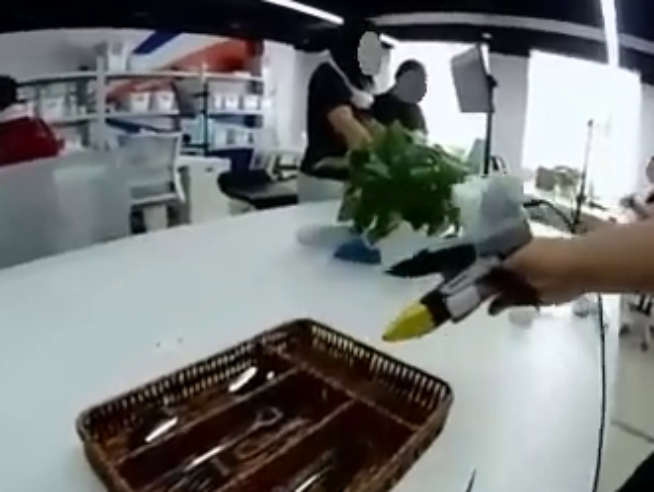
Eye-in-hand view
<question>What's the depth to the spot at column 568, row 83 (feet)?</question>
<answer>About 13.9 feet.</answer>
<question>How far back from the lens is the spot at column 28, row 34 (feet)?</question>
<answer>Approximately 10.7 feet.</answer>
<question>What distance separates the spot at column 366, row 295 from the spot at column 568, row 83 (feet)?</question>
<answer>16.4 feet or so.</answer>
<question>what depth is the spot at column 542, row 64 at
I need it in feet.</question>
<answer>14.5 feet.</answer>
<question>Camera-wise, the spot at column 172, row 87 or the spot at column 133, row 340, which is closer?</question>
<answer>That would be the spot at column 133, row 340.</answer>
<question>Does the spot at column 115, row 437 appear deeper in the image than the spot at column 366, row 295? Answer yes or no.</question>
<answer>No.</answer>
